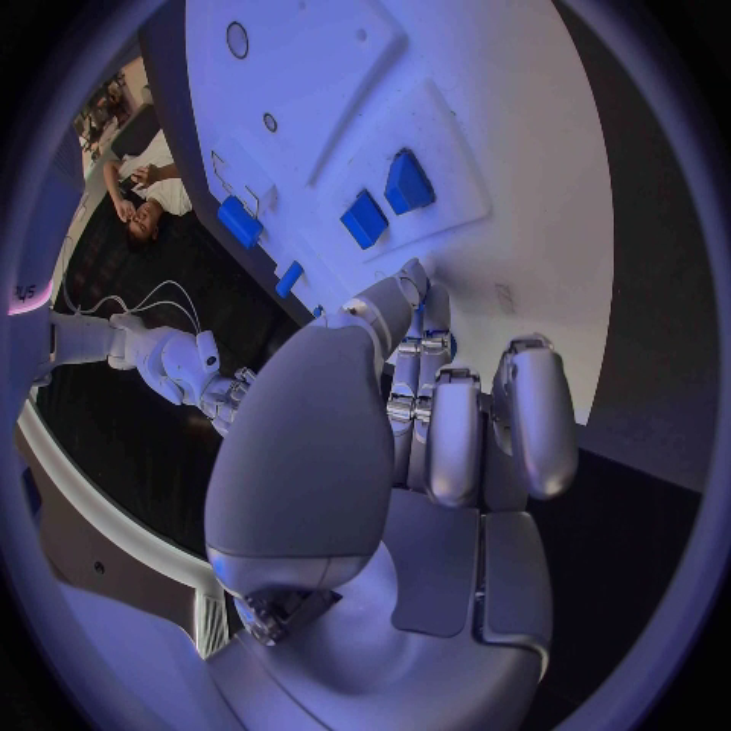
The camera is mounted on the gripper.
what depth is pixel <341, 209> at Approximately 12.5 centimeters.
Camera distance of pixel <439, 203>? Approximately 8.5 centimeters.
How far does the camera sit from pixel <526, 210>? Approximately 6.6 centimeters.
